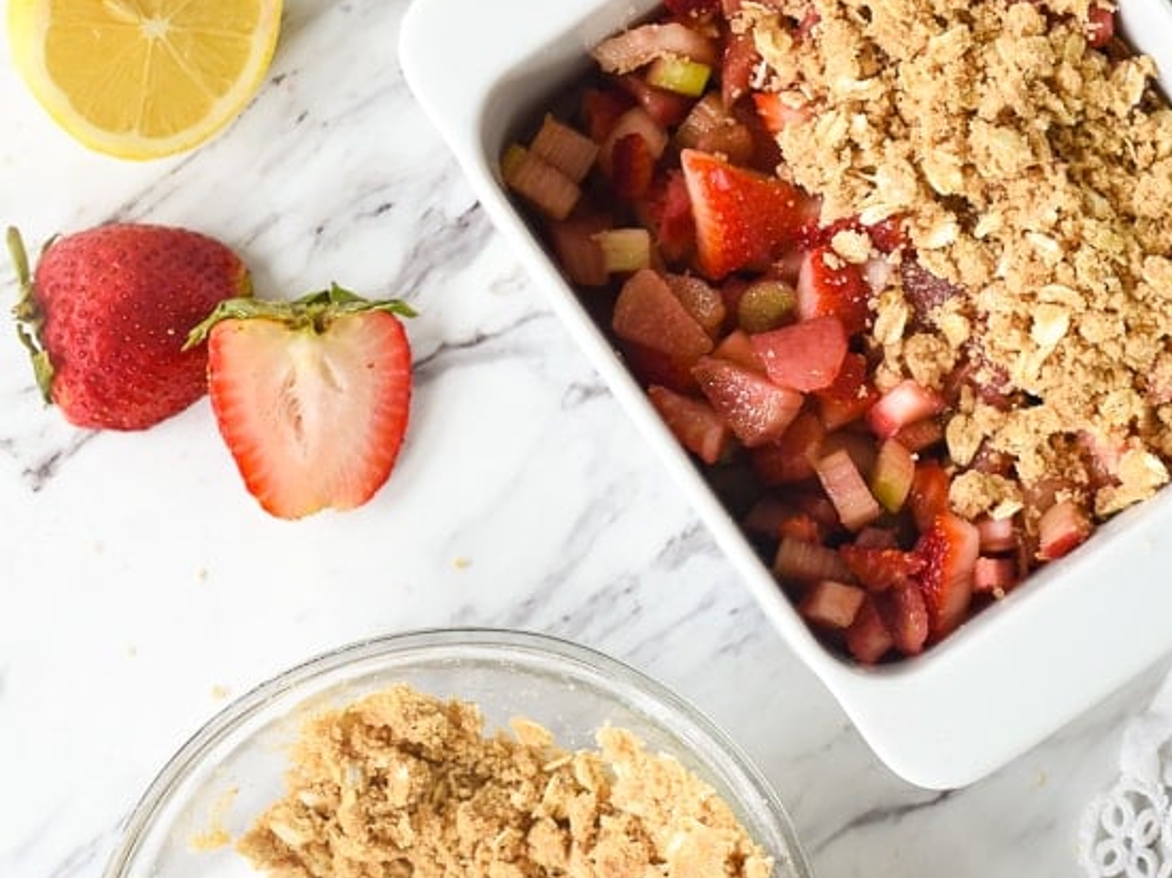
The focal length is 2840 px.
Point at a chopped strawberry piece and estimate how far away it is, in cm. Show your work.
Location: (739, 213)
Edge pixels: (681, 160), (779, 249)
Apparent size = √((779 − 681)² + (249 − 160)²) = 132 px
True size ≈ 2.6 cm
Depth = focal length × true size / apparent size = 2840 × 2.6 / 132 = 55.9 cm
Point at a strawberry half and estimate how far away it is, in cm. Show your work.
Location: (309, 396)
Edge pixels: (292, 302), (332, 507)
Apparent size = √((332 − 292)² + (507 − 302)²) = 209 px
True size ≈ 4.7 cm
Depth = focal length × true size / apparent size = 2840 × 4.7 / 209 = 63.9 cm
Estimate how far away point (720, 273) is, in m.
0.57
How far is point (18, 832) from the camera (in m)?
0.66
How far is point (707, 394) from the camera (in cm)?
57.6
